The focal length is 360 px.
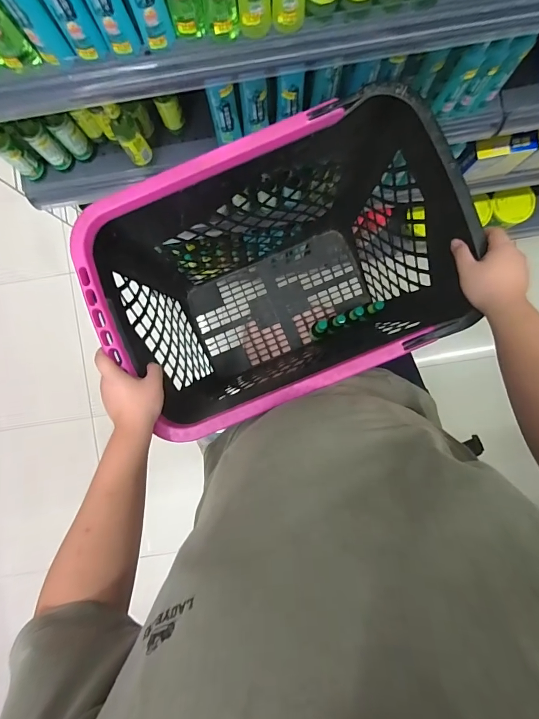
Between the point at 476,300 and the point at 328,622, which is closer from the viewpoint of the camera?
the point at 328,622

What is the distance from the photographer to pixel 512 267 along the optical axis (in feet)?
1.542

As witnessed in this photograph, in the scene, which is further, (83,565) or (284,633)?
(83,565)

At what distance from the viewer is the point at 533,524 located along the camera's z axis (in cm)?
21.6

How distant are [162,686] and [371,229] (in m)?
0.801

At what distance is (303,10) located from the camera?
1.338 ft

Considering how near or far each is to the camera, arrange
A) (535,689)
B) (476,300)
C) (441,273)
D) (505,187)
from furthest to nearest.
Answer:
(505,187)
(441,273)
(476,300)
(535,689)

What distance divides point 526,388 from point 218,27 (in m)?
0.546

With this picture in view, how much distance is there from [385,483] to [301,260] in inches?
30.21

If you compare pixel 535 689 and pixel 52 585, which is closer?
pixel 535 689

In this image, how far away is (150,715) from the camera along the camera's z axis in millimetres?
184

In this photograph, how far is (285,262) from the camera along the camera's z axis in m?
0.948

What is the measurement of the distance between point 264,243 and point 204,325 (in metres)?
0.268

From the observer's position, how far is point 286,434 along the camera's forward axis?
0.383 meters

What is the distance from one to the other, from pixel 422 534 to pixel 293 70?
611 millimetres

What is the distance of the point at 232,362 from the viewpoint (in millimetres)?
960

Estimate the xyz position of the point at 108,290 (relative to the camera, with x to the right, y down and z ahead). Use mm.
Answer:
(-250, -107, 560)

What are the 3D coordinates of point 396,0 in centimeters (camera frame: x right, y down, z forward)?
(14.3, -40.6, 40.9)

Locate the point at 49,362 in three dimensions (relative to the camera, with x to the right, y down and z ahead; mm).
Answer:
(-1169, 15, 1921)

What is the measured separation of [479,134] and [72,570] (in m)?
0.938

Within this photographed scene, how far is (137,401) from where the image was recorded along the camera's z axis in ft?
1.621

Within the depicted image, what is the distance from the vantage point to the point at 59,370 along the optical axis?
1.958m

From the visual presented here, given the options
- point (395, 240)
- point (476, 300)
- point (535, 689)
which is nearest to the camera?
point (535, 689)
